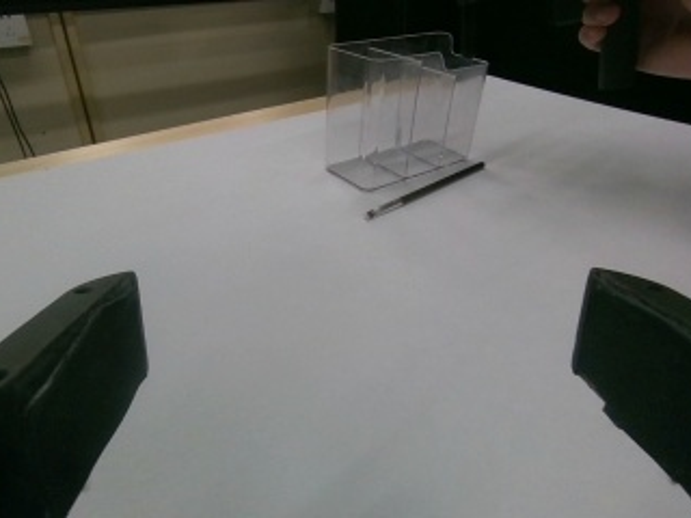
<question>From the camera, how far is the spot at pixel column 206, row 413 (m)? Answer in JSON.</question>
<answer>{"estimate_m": 0.198}</answer>
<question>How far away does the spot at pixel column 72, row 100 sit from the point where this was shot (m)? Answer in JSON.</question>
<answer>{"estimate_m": 1.296}</answer>
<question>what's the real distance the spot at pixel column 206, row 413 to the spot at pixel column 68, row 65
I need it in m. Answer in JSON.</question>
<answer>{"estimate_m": 1.409}</answer>
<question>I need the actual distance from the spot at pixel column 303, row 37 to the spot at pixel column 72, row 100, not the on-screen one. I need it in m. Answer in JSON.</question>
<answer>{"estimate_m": 0.818}</answer>
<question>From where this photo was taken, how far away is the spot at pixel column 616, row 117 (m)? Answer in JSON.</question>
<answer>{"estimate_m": 0.561}</answer>
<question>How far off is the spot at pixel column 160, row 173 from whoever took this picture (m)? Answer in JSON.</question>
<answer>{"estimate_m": 0.386}</answer>
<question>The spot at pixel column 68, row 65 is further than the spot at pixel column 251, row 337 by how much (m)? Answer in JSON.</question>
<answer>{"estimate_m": 1.013}</answer>
